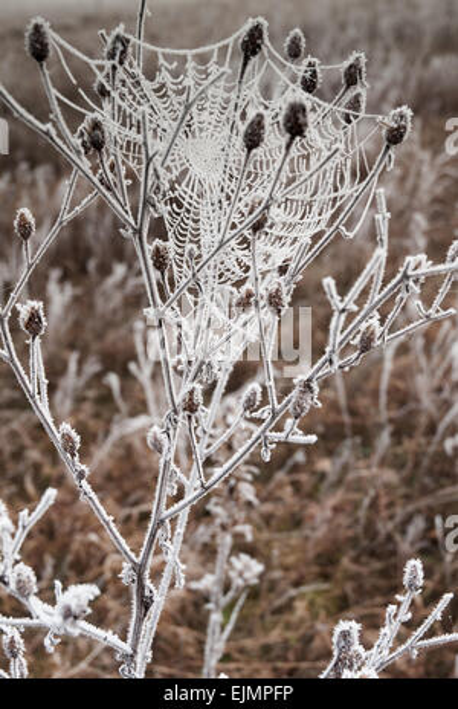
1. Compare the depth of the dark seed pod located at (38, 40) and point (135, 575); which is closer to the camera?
dark seed pod located at (38, 40)
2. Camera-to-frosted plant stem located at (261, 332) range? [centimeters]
35.0
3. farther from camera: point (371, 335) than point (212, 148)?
nope
